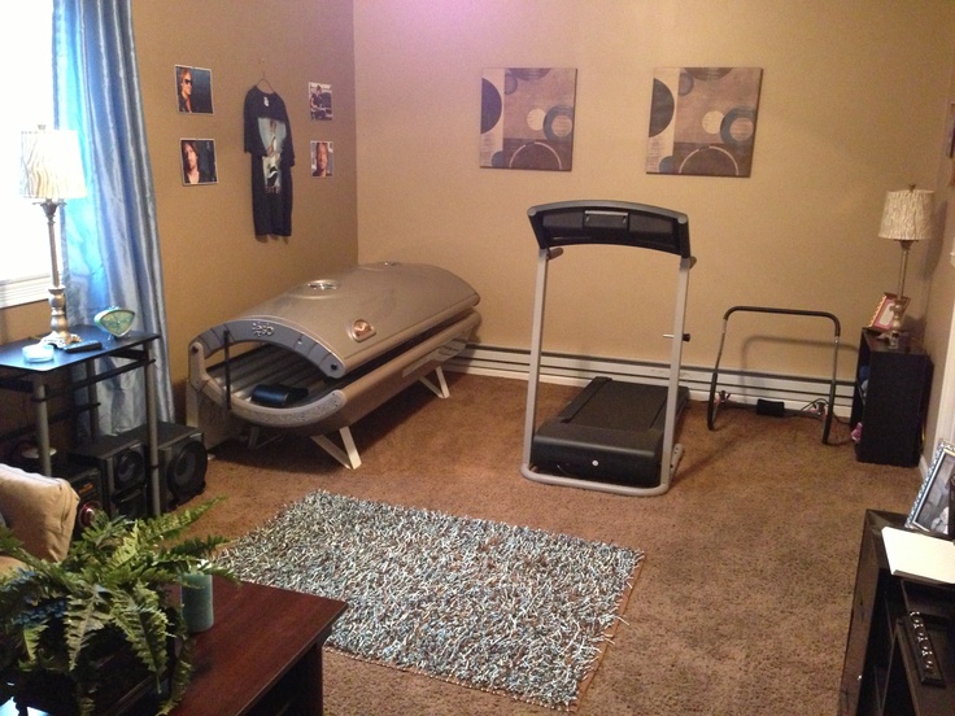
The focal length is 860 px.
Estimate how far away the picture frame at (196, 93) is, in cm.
383.4
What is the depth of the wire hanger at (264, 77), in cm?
433.2
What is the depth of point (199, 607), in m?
1.806
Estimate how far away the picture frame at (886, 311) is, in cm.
424.6
